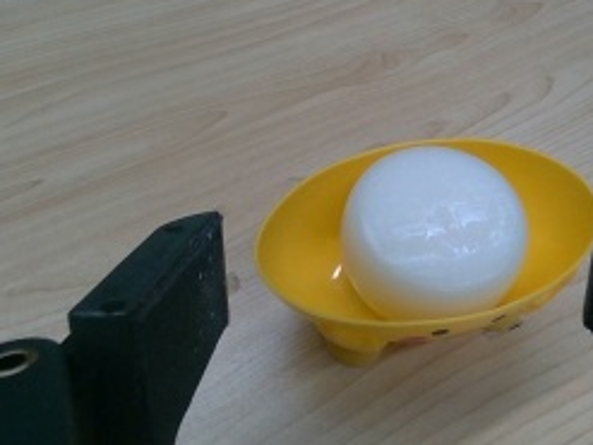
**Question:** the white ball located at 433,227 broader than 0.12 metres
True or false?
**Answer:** false

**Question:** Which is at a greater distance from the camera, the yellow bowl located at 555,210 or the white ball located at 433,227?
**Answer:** yellow bowl

